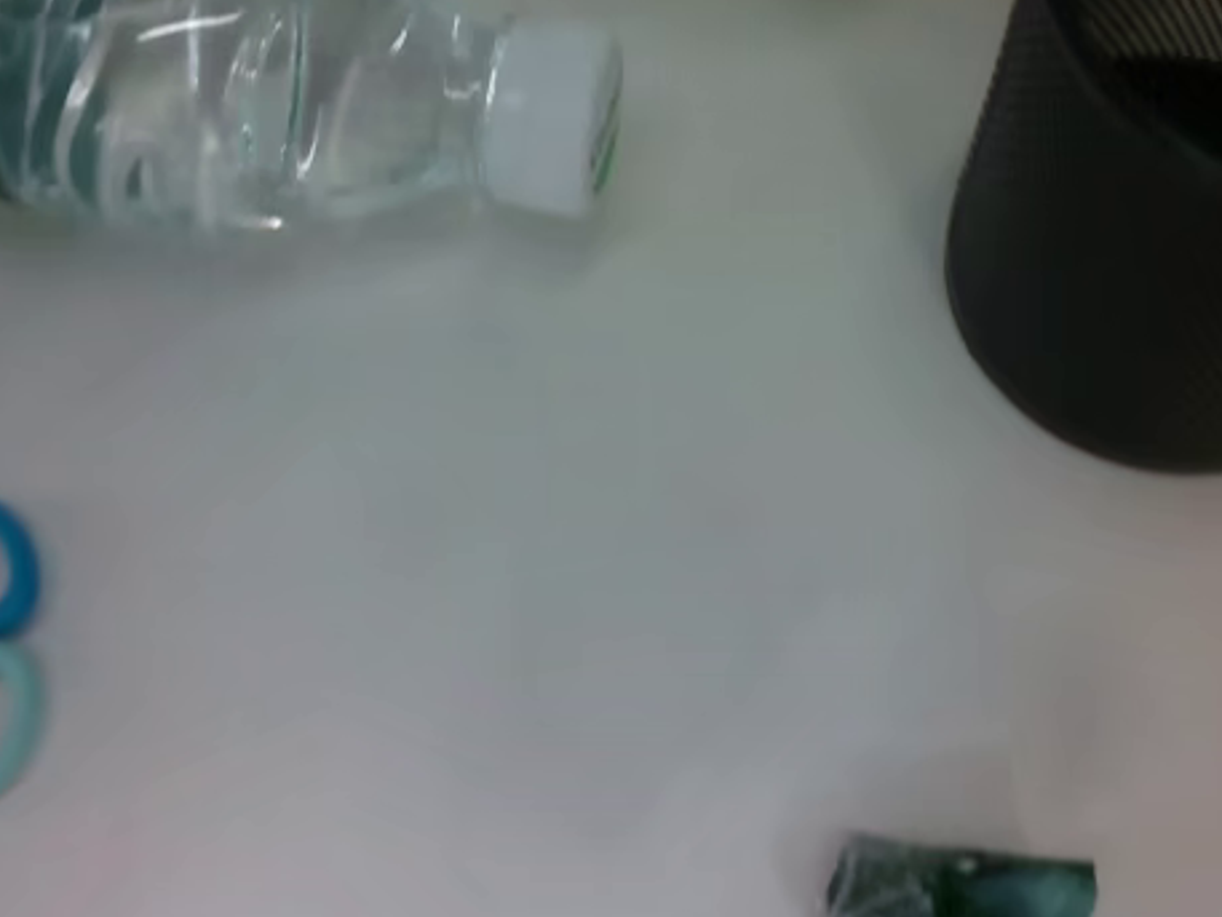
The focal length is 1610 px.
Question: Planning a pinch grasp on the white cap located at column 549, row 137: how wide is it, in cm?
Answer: Approx. 2.1 cm

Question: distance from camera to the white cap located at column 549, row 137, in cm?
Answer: Approx. 26.6 cm

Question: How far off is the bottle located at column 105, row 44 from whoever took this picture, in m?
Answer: Approx. 0.259 m

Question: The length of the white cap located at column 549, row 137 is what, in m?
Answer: Approx. 0.031 m

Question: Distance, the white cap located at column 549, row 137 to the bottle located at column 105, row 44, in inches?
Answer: Approx. 2.8 in

